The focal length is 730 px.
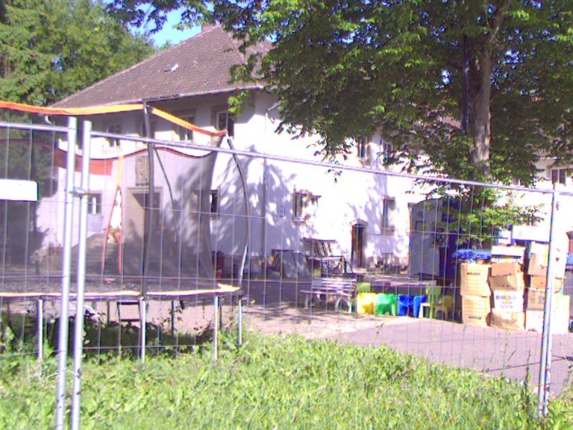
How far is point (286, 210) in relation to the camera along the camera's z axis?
32670mm

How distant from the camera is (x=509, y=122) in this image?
61.9ft

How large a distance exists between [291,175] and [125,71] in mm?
10526

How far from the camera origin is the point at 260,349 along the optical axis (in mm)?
8595

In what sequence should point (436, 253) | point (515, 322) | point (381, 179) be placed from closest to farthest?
point (515, 322), point (436, 253), point (381, 179)

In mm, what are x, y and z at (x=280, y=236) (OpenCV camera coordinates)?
(-196, 895, 32400)

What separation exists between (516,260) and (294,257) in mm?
18466

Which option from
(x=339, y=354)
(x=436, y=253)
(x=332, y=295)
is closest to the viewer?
(x=339, y=354)

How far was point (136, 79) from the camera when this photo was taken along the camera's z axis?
116 ft

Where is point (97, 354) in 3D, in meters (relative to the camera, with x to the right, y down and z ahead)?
(-2.00, 1.43, 7.88)

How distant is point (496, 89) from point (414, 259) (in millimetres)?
7201

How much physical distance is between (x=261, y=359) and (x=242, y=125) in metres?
23.9

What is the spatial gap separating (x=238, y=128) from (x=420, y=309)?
56.7 ft

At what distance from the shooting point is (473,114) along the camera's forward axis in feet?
51.3

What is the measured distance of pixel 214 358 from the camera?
7741 millimetres

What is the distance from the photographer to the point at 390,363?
7.66 metres

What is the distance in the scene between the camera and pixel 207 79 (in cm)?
3140

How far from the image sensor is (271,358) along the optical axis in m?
7.56

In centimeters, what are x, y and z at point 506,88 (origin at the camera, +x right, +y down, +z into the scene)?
(556, -307, 1841)

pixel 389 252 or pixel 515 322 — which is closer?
pixel 515 322

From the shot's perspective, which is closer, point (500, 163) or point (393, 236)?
point (500, 163)

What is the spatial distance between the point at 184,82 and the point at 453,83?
55.4 ft

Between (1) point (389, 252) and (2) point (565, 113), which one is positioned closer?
(2) point (565, 113)
